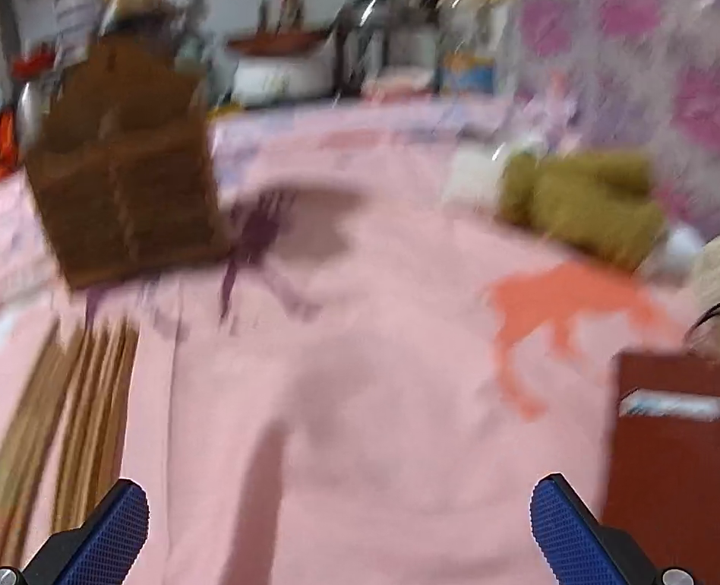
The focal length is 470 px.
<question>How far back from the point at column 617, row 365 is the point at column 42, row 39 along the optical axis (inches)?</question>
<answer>55.2 inches</answer>
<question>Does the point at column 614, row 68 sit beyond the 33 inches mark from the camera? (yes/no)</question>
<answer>no</answer>
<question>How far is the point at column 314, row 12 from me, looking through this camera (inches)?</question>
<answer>80.6 inches</answer>
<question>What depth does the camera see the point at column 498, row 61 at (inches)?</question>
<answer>29.5 inches</answer>
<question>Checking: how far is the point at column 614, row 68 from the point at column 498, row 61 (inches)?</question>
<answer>11.4 inches</answer>
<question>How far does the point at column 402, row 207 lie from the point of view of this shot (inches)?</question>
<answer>14.4 inches</answer>
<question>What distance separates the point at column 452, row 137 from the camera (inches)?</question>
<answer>20.0 inches</answer>
